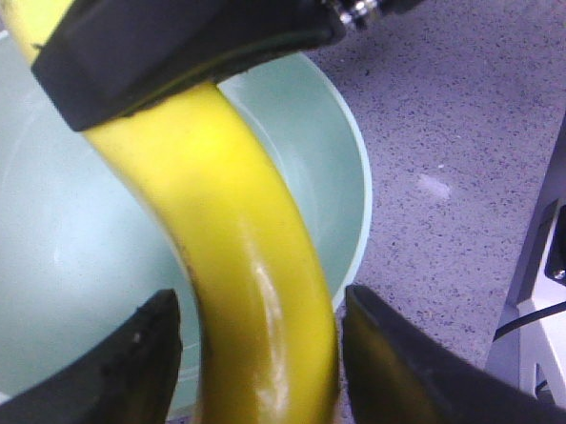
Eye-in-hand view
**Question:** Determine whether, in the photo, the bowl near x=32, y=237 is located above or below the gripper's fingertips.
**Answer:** Above

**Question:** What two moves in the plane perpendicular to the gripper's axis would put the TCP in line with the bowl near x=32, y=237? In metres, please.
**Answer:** 0.114 metres left, 0.026 metres down

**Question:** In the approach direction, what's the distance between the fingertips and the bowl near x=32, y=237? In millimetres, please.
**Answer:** 124 millimetres

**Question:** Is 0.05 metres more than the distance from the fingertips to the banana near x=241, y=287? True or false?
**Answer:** True

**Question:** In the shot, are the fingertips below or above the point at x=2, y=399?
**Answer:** Above

